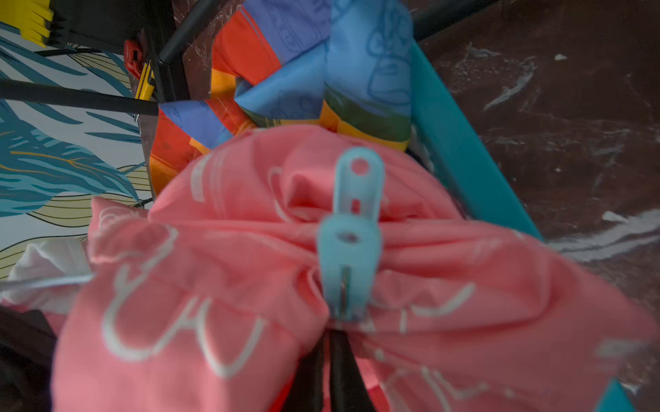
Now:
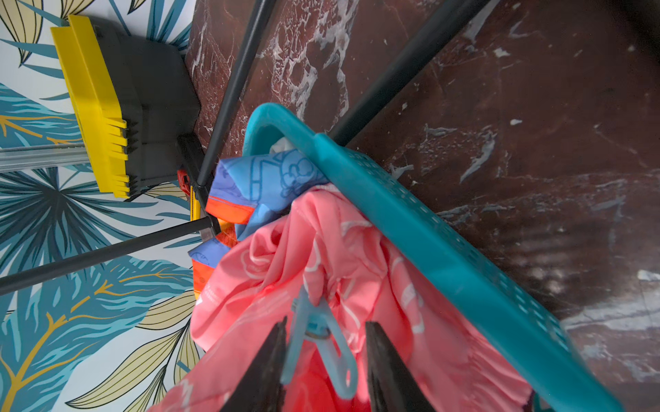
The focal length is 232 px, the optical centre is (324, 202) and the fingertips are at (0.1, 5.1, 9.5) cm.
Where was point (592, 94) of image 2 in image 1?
[637, 44]
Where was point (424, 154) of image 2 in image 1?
[456, 76]
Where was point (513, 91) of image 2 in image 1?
[571, 24]
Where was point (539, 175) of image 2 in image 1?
[559, 115]
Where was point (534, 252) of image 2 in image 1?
[525, 189]
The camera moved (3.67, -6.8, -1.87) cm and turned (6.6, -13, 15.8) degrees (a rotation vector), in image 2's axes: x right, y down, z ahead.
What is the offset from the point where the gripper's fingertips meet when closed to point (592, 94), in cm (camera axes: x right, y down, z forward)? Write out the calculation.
Match in image 1: (637, 44)
Lens distortion: small
Corrected for the turn = (637, 44) rotated by (-6.6, 13, -15.8) degrees = (715, -78)
Disparity in y = -78 - 94 = -172 px
Pixels from centre = -78 - 202 = -280 px
Depth = (focal length * move down - pixels from centre * move ahead) / disparity = (232 * (-6.8) - (-280) * (-1.87)) / (-172) = (-1577.6 - 523.6) / (-172) = -2101.2 / (-172) = 12.2 cm
Right of the camera: about 14.2 cm
Down from the camera: about -5.3 cm
From the fingertips = (right, down, depth) - fingertips = (14.2, -5.3, 12.2) - (0.1, 5.1, 9.5) = (14.1, -10.4, 2.7) cm
Would closing now pinch that exact spot? no
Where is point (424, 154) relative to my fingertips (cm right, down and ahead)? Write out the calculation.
Match in image 1: (456, 76)
Lens distortion: small
Corrected for the turn = (456, 76) rotated by (-6.6, 13, -15.8) degrees = (482, 53)
Disparity in y = 53 - 154 = -101 px
Pixels from centre = 53 - 202 = -149 px
Depth = (focal length * move down - pixels from centre * move ahead) / disparity = (232 * (-6.8) - (-149) * (-1.87)) / (-101) = (-1577.6 - 278.63) / (-101) = -1856.23 / (-101) = 18.4 cm
Right of the camera: about 8.0 cm
Down from the camera: about -3.6 cm
From the fingertips = (right, down, depth) - fingertips = (8.0, -3.6, 18.4) - (0.1, 5.1, 9.5) = (7.9, -8.7, 8.9) cm
Would closing now pinch that exact spot? no
